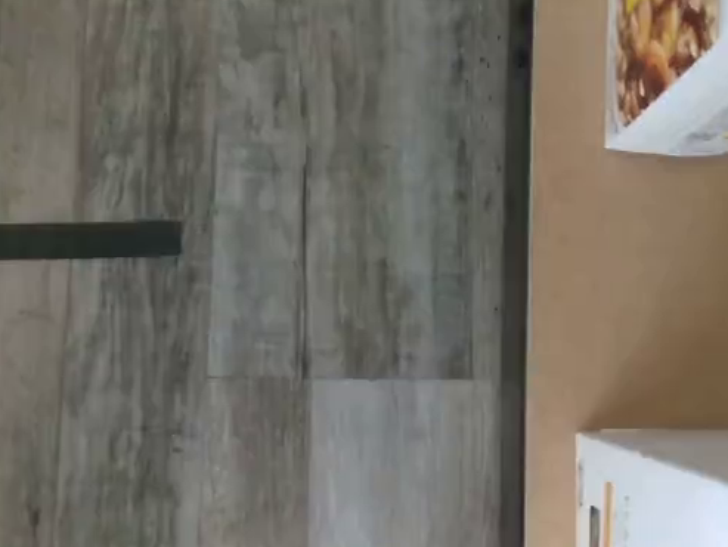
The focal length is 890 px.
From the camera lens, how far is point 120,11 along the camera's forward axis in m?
0.481

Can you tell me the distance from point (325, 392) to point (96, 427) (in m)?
0.116

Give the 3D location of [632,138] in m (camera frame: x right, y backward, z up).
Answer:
(0.111, -0.366, 0.056)

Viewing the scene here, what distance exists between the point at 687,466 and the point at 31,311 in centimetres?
34.2

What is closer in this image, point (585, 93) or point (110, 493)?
point (585, 93)

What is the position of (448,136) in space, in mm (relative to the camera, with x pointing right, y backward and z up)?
(44, -468, 72)

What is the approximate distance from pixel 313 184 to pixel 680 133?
190 mm

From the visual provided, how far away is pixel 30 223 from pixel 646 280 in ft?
1.009

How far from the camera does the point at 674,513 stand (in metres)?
0.240

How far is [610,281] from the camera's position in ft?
1.257

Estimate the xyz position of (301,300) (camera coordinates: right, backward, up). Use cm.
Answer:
(-3.2, -45.9, -1.4)

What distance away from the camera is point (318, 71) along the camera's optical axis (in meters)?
0.474

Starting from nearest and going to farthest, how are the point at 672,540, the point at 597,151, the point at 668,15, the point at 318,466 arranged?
1. the point at 672,540
2. the point at 668,15
3. the point at 597,151
4. the point at 318,466

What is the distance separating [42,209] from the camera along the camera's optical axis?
468 mm

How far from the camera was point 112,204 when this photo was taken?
46.7cm

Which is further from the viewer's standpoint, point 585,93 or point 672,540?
point 585,93

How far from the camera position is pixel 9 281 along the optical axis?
46.4 centimetres

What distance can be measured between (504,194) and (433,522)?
0.171 meters

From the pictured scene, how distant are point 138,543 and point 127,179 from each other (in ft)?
0.602

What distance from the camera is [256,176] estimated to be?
1.532 ft

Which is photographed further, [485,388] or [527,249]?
[485,388]

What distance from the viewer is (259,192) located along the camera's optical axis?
46.6 cm

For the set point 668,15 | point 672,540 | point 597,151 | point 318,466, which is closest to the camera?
point 672,540
